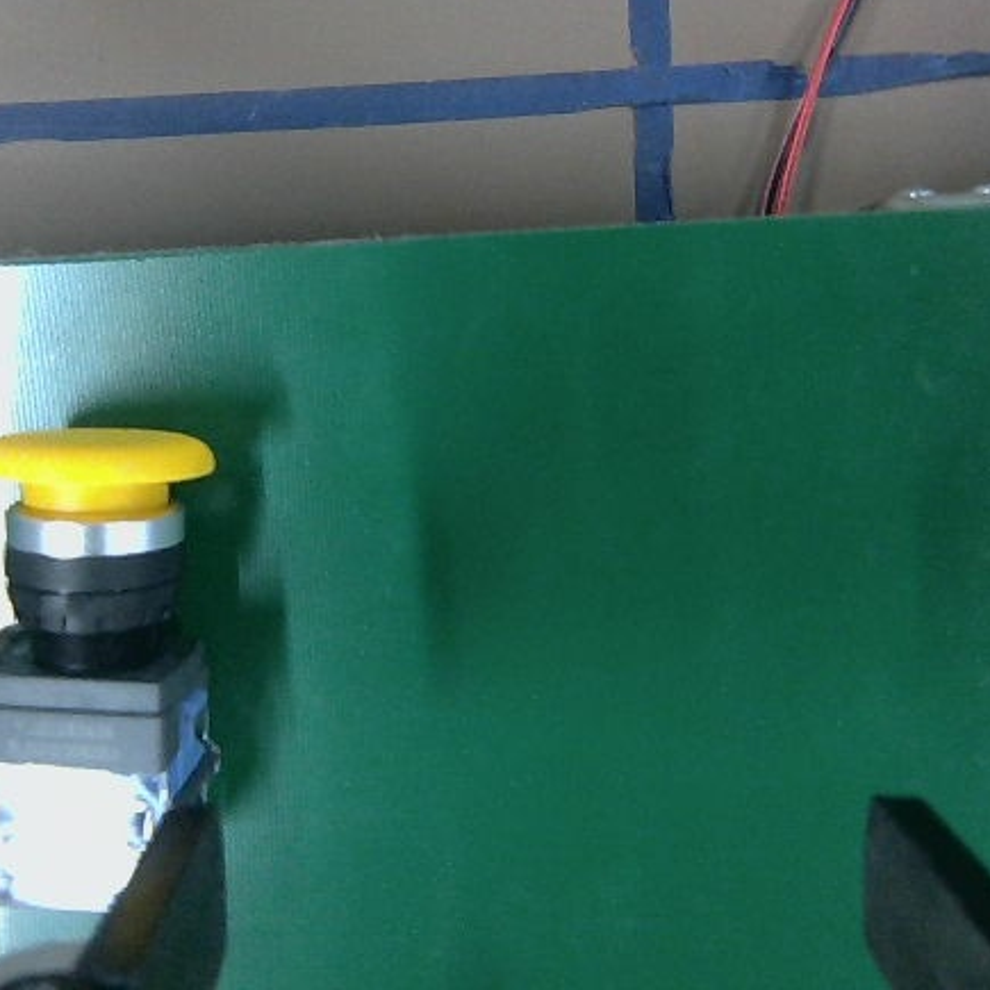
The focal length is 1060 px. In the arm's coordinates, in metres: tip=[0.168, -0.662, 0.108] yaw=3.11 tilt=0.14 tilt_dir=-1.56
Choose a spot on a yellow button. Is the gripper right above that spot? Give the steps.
Yellow button: at (87, 581)
Spot straight below the gripper: (524, 752)
Error right in the picture ≈ -0.074 m
Error up in the picture ≈ 0.037 m
Picture right, in the arm's axes = (cos(yaw), sin(yaw)) = (cos(3.11), sin(3.11)) = (-1.000, 0.032)
Picture up, in the arm's axes = (-sin(yaw), cos(yaw)) = (-0.032, -1.000)
Move = error right × picture right + error up × picture up = -0.074 × (-1.000, 0.032) + 0.037 × (-0.032, -1.000) = (0.073, -0.039) m
Target = tip + move = (0.168, -0.662) + (0.073, -0.039) = (0.241, -0.701) m
Distance to move = √(0.073² + (-0.039)²) = 0.083 m
Lined up (within 0.02 m)? 0.083 ≥ 0.02, so no
